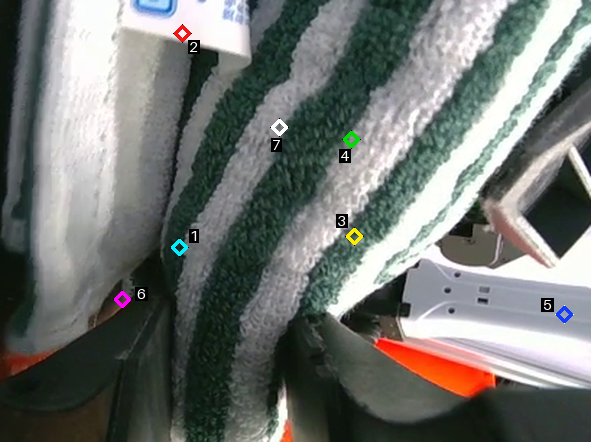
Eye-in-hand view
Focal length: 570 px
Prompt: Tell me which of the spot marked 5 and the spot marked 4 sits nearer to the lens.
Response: spot marked 4

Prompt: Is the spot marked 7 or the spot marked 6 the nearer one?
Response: spot marked 7

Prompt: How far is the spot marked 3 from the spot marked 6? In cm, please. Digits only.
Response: 6.0

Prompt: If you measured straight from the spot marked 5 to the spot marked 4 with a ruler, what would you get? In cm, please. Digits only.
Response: 44.3

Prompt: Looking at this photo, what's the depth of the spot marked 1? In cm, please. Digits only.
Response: 11.7

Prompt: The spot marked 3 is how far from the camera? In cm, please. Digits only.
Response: 10.7

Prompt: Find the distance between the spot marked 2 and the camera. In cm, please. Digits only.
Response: 9.6

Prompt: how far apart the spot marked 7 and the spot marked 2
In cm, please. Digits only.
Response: 2.4

